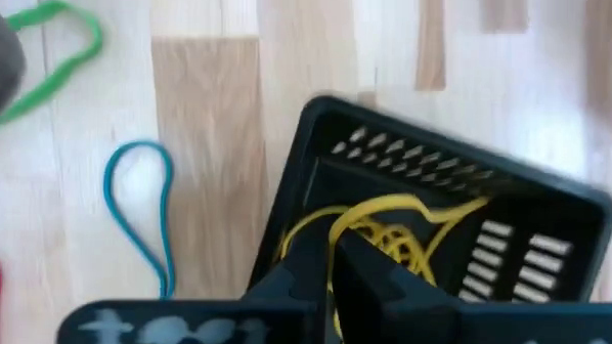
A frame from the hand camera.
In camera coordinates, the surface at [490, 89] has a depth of 16.2 centimetres.
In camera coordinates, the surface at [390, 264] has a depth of 7.6 centimetres.
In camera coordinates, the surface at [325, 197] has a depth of 15.1 centimetres.
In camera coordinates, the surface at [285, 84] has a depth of 14.9 centimetres.
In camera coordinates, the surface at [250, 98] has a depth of 14.8 centimetres.
